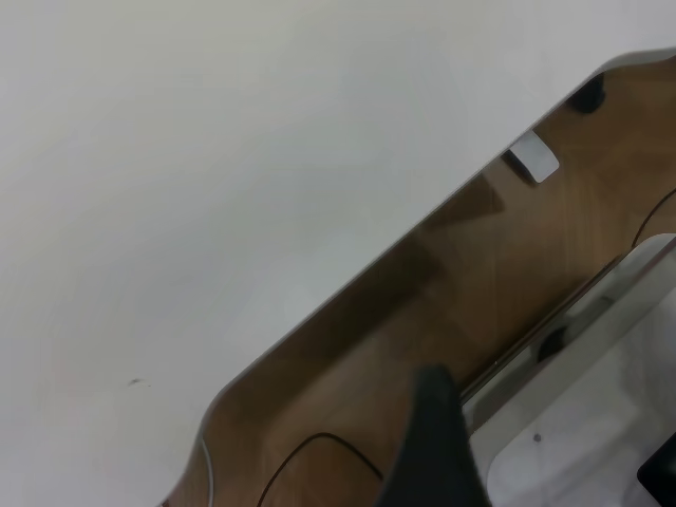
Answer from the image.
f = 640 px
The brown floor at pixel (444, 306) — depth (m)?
1.270
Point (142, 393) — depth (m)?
0.346
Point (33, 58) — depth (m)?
0.396
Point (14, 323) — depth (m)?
0.355
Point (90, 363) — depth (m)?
0.349
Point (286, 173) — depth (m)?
0.387
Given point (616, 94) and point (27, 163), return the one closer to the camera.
point (27, 163)
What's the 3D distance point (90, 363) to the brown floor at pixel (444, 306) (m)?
0.979
